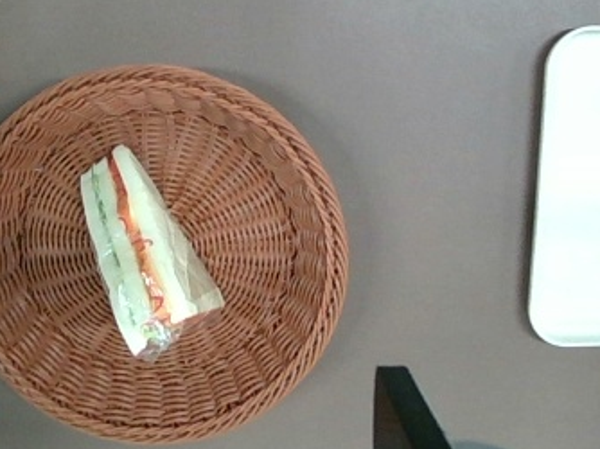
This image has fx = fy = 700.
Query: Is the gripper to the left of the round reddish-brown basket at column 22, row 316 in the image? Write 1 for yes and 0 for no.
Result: 0
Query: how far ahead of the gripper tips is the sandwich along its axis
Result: 30 centimeters forward.
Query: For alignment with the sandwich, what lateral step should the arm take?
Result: 7 centimeters to the left, roughly.
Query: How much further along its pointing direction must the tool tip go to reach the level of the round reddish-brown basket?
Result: Around 37 centimeters to go.
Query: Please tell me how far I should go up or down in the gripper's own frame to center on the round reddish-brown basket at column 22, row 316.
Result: You'd move 15 centimeters down.
